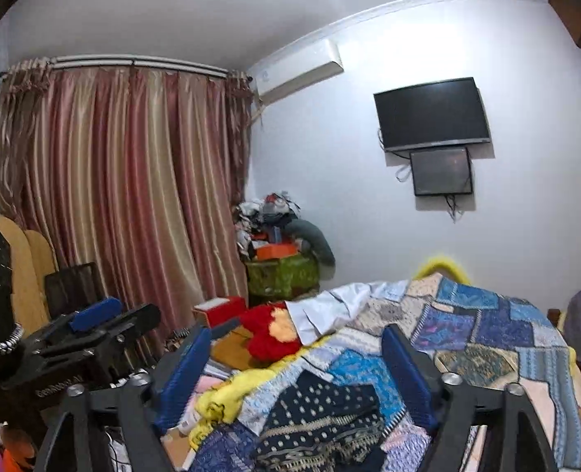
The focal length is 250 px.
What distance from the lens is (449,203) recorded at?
1382 mm

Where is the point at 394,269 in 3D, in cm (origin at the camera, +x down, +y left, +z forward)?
(23.3, -74.7, 170.8)

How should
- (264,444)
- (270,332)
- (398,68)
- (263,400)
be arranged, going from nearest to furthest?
1. (264,444)
2. (263,400)
3. (270,332)
4. (398,68)

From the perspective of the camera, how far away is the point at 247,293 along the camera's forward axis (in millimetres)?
2048

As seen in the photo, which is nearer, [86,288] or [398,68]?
[86,288]

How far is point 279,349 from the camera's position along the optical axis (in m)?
0.750

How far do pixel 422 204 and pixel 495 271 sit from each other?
670 mm

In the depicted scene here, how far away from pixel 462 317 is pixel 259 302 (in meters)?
1.585

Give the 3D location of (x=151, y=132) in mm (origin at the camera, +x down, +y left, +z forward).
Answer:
(-826, 1082, 1644)

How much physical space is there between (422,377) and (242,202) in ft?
7.670

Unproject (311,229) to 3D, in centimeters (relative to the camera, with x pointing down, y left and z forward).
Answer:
(-5.2, -16.0, 191.7)

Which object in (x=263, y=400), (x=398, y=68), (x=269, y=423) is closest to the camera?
(x=269, y=423)

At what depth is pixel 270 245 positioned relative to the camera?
1791 mm

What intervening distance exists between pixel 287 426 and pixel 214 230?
5.896 feet

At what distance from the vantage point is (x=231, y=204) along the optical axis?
2.249 m

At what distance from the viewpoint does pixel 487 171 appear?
117.3cm

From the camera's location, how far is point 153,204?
164.2cm

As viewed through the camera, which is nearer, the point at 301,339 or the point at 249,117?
the point at 301,339

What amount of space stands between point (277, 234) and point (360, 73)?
141.1 cm

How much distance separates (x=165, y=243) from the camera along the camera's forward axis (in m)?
1.685

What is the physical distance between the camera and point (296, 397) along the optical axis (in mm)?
428

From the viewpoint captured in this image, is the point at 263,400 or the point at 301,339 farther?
the point at 301,339

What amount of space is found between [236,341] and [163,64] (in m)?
2.280
